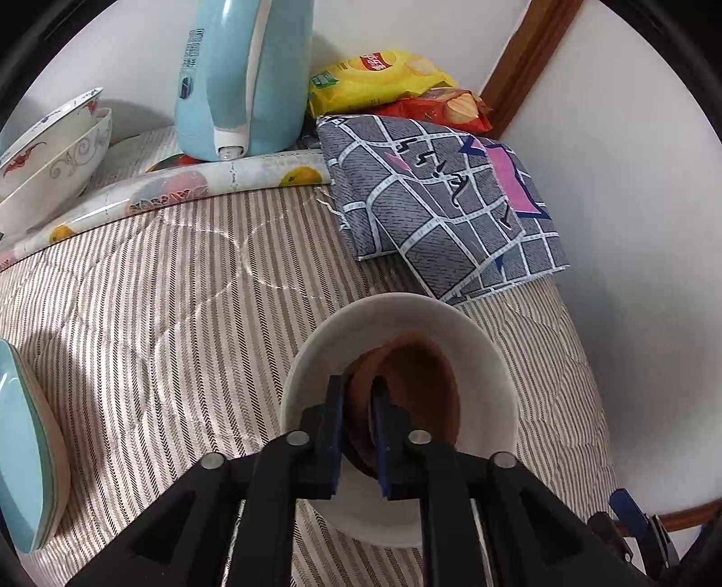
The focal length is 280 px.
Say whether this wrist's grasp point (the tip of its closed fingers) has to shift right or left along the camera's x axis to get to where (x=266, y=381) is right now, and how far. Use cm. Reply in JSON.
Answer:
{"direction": "left", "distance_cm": 5.4}

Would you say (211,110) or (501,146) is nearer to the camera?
(211,110)

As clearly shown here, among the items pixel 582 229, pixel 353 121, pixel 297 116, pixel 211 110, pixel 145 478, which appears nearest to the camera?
pixel 145 478

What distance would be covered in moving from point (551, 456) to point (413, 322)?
200 millimetres

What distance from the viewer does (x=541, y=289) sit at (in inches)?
11.00

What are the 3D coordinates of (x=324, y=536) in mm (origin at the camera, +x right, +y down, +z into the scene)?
(-19, 130, 124)

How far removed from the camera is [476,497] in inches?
2.54

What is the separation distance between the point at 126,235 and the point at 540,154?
587 millimetres

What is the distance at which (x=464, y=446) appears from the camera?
0.138 metres

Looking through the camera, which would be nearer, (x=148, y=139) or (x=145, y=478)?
(x=145, y=478)

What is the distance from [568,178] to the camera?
1.031ft

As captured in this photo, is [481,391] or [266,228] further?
[266,228]

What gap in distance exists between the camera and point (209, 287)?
0.174 metres

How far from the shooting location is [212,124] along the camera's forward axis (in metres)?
0.176

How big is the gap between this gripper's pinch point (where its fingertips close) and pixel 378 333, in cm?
3.1

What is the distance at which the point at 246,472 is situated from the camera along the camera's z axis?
0.219ft

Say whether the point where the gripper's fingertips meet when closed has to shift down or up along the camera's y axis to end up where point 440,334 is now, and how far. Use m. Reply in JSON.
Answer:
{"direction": "up", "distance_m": 0.023}

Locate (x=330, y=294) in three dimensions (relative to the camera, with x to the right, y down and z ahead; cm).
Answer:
(-1.9, -1.4, 19.7)

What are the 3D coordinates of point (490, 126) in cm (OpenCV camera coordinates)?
(14.6, -20.5, 22.6)

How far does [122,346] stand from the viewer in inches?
5.40

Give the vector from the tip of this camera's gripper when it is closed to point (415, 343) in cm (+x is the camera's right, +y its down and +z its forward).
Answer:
(2.6, -2.2, -1.2)

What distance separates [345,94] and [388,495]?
0.340 meters

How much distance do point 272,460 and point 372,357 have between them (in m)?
0.057

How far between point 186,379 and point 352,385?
0.362 feet

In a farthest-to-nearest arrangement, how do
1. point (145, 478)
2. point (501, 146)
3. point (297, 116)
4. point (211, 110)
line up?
point (501, 146), point (297, 116), point (211, 110), point (145, 478)

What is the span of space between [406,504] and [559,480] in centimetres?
19.3

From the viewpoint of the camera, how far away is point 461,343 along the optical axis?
147 mm
